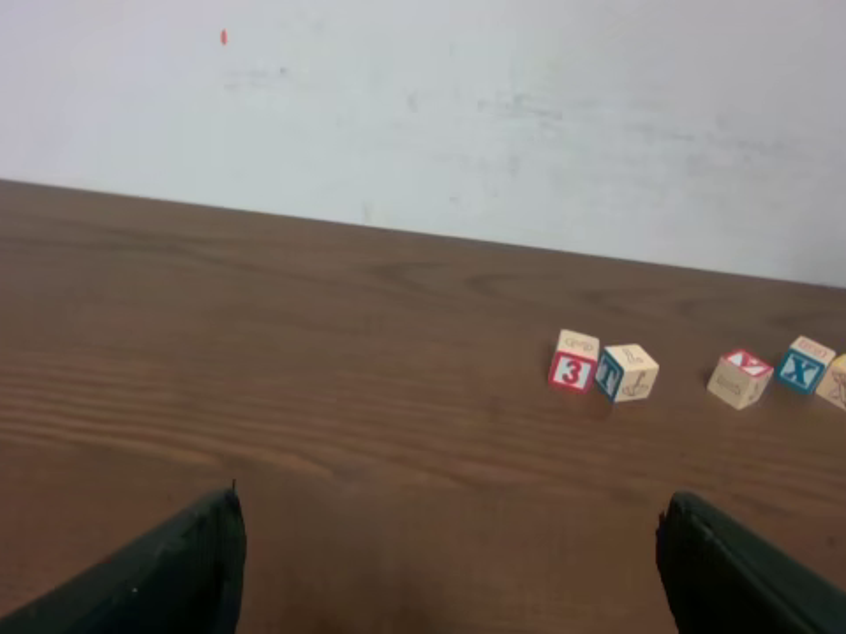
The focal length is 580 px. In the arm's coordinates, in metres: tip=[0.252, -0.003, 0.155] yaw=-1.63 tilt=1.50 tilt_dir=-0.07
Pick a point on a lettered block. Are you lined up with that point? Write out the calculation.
Lettered block: pixel (577, 349)
Going straight down, the gripper lands: below the picture
Error right in the picture ≈ 0.109 m
Error up in the picture ≈ 0.274 m
Picture right, in the arm's axes = (cos(yaw), sin(yaw)) = (cos(-1.63), sin(-1.63)) = (-0.059, -0.998)
Picture up, in the arm's axes = (-sin(yaw), cos(yaw)) = (0.998, -0.059)
Move = error right * picture right + error up * picture up = 0.109 * (-0.059, -0.998) + 0.274 * (0.998, -0.059) = (0.267, -0.125) m
Target = tip + move = (0.252, -0.003) + (0.267, -0.125) = (0.519, -0.128) m
Distance to move = sqrt(0.267^2 + (-0.125)^2) = 0.295 m
Lined up (within 0.02 m)? 0.295 >= 0.02, so no
